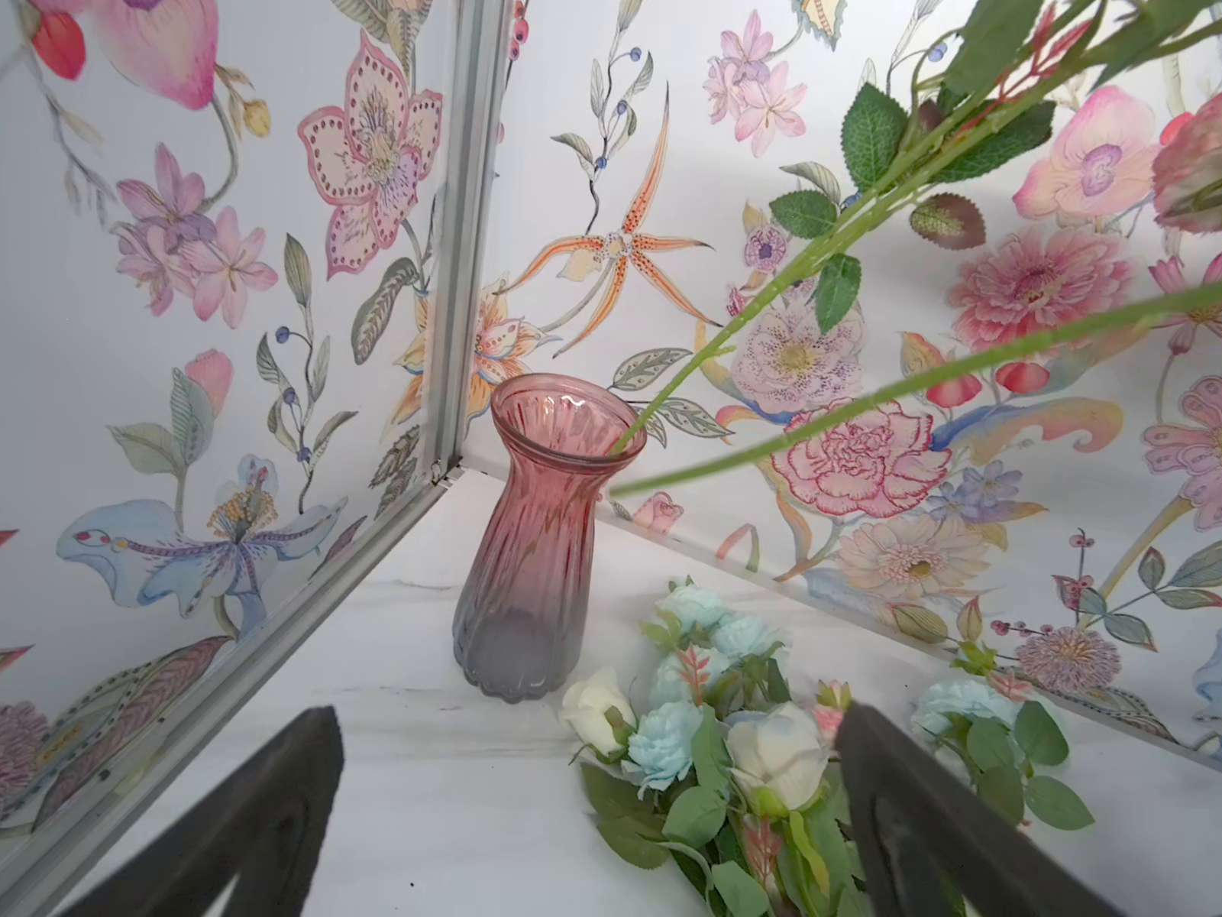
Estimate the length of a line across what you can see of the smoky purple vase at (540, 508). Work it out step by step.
True span: about 22.5 cm
Opposite edges: (483, 692), (581, 380)
Span in pixels = sqrt((581 - 483)^2 + (692 - 380)^2) = 327 px
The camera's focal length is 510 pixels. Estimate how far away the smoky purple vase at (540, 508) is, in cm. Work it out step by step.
Distance = focal length * true span / span in pixels = 510 * 22.5 / 327 = 35.1 cm
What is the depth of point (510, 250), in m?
0.538
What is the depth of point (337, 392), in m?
0.446
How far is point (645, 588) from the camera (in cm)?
52.3
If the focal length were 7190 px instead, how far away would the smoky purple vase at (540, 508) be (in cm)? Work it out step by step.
Distance = focal length * true span / span in pixels = 7190 * 22.5 / 327 = 494.7 cm
